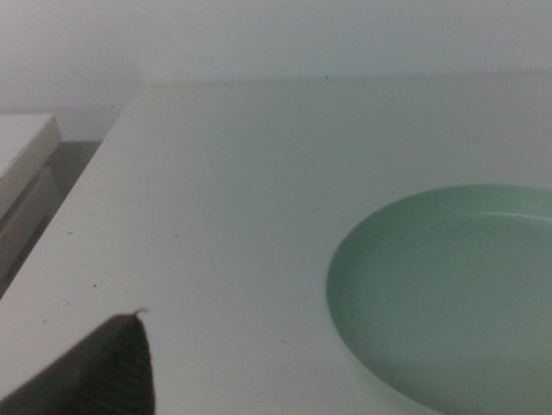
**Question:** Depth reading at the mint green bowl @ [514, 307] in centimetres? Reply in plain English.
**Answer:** The distance from the camera to the mint green bowl @ [514, 307] is 36.2 cm.

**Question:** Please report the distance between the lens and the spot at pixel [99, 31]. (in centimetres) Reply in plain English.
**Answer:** The camera is separated from the spot at pixel [99, 31] by 61.9 cm.

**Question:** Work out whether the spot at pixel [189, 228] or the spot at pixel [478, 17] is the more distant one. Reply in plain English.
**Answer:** Given the spot at pixel [189, 228] and the spot at pixel [478, 17], the farther one from the lens is the spot at pixel [478, 17].

